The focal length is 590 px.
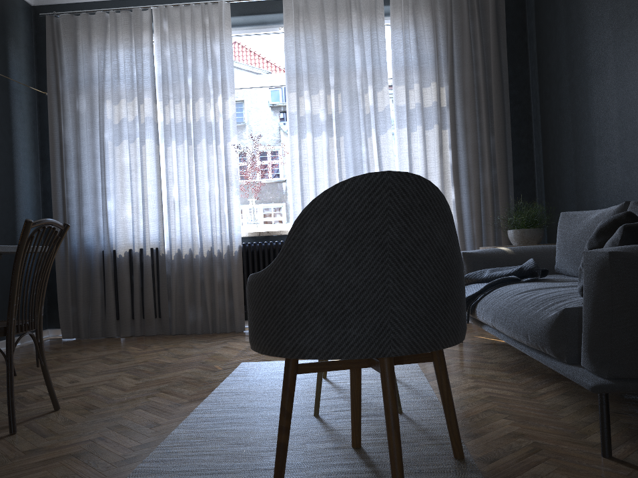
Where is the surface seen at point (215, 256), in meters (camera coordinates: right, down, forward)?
(-0.86, 0.14, 4.92)

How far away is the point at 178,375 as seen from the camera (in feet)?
10.5

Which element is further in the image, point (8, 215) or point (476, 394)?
point (8, 215)

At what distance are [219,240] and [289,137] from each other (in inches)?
41.2

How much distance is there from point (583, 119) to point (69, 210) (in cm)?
410

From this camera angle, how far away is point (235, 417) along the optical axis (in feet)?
7.47

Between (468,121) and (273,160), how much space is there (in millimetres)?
1689

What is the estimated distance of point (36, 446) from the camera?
206 cm

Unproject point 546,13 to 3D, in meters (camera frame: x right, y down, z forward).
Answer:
(1.75, -1.73, 4.56)

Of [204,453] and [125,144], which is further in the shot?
[125,144]

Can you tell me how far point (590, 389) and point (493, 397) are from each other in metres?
0.79

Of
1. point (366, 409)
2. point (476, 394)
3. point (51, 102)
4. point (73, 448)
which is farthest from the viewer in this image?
point (51, 102)

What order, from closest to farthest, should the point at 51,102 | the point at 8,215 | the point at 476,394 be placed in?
the point at 476,394 → the point at 8,215 → the point at 51,102

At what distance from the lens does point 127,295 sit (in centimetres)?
499

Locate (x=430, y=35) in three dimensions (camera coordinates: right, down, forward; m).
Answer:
(0.92, -1.69, 4.91)

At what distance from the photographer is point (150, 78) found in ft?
16.6

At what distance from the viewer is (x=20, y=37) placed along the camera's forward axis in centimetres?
506

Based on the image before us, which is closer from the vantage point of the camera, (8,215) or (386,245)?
(386,245)

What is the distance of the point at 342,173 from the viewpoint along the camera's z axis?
486 centimetres

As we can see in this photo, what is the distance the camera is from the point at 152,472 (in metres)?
1.73

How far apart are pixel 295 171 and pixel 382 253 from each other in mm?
3551

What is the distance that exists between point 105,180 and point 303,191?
1695 mm

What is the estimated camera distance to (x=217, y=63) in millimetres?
5013
